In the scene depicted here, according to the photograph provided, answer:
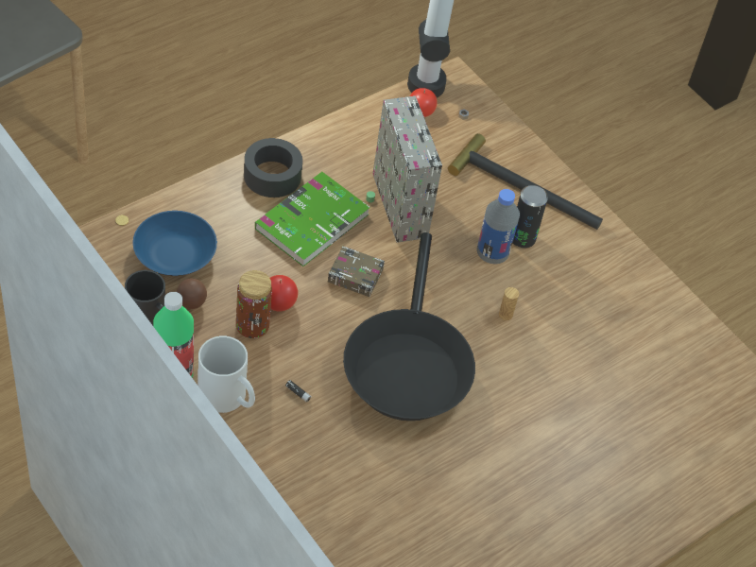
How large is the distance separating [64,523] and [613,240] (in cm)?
135.5

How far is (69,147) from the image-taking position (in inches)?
165.89

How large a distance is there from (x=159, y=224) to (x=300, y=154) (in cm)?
31.8

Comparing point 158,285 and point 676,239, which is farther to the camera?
point 676,239

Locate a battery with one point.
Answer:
(298, 390)

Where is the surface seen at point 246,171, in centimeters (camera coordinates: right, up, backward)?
(-25.9, 22.0, -305.0)

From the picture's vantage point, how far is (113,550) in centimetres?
313.4

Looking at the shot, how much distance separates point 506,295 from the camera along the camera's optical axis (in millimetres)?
2883

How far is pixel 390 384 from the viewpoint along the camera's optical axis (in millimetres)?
2813

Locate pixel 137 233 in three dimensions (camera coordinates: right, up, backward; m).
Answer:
(-0.454, 0.094, -2.931)

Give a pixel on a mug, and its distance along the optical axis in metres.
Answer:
(224, 363), 2.767 metres

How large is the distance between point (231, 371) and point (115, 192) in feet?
4.842

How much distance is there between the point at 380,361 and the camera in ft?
9.322

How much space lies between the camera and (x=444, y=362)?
2854mm

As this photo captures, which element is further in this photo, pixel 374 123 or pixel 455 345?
pixel 374 123

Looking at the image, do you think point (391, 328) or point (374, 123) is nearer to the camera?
point (391, 328)

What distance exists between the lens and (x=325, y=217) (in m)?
3.015

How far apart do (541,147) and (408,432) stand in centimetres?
76.8

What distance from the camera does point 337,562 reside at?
258.7cm
